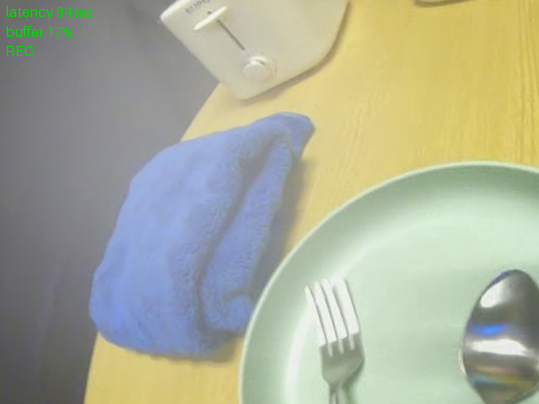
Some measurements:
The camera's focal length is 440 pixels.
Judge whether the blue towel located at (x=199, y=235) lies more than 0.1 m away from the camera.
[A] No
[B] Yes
[B] Yes
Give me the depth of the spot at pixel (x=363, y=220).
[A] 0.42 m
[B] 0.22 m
[B] 0.22 m
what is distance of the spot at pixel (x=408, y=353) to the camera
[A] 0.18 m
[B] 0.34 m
[A] 0.18 m
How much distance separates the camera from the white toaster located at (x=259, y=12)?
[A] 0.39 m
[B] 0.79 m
[A] 0.39 m
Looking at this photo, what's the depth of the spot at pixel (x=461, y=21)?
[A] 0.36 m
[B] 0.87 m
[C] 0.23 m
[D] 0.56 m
[A] 0.36 m
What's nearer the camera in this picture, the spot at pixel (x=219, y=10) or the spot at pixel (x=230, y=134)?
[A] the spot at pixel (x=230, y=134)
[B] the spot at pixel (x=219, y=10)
[A] the spot at pixel (x=230, y=134)
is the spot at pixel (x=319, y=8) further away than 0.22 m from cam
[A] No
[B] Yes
[B] Yes
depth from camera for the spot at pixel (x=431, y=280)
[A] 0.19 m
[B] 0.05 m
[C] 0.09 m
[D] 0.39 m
[A] 0.19 m
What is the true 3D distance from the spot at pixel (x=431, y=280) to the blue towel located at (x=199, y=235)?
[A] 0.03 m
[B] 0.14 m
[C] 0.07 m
[B] 0.14 m
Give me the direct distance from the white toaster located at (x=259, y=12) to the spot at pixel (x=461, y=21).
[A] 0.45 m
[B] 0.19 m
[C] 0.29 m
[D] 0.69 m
[B] 0.19 m
